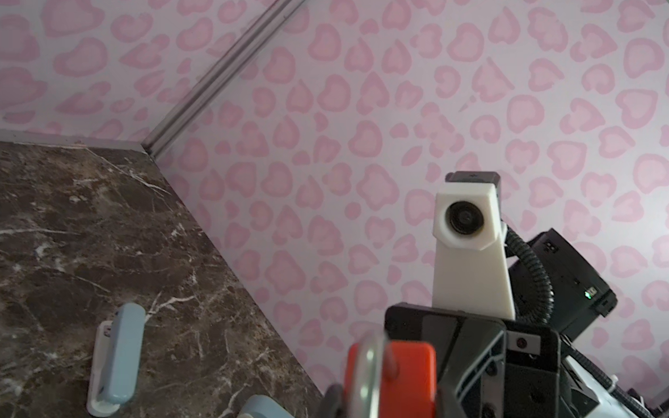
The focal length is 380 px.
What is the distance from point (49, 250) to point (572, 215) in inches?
32.27

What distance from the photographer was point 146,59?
0.68 meters

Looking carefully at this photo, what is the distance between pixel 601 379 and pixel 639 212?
453 millimetres

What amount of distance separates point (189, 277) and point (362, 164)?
1.200 ft

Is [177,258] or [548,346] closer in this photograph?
[548,346]

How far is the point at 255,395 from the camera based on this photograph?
574 mm

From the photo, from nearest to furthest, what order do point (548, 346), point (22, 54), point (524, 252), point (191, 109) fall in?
1. point (548, 346)
2. point (524, 252)
3. point (22, 54)
4. point (191, 109)

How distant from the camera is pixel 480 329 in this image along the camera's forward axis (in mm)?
199

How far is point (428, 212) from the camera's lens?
0.75 meters

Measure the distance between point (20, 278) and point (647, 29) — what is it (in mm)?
1003

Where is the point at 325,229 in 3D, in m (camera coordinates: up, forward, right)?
(-0.039, 0.815, -0.014)

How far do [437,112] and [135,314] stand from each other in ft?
1.89

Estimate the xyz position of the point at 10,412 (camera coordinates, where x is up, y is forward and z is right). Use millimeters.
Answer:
(-171, 398, -287)

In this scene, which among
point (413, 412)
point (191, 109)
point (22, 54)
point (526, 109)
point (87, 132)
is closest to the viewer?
point (413, 412)

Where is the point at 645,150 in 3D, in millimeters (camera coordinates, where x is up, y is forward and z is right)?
(102, 632, 580)

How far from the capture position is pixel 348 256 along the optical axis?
80.7 centimetres

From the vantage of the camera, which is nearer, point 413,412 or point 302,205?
point 413,412

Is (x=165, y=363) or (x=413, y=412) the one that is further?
(x=165, y=363)

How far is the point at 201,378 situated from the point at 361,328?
33.7 centimetres

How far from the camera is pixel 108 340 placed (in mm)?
499

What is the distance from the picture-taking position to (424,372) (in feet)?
0.29

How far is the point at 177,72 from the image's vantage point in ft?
2.48

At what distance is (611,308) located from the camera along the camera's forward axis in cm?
27.8
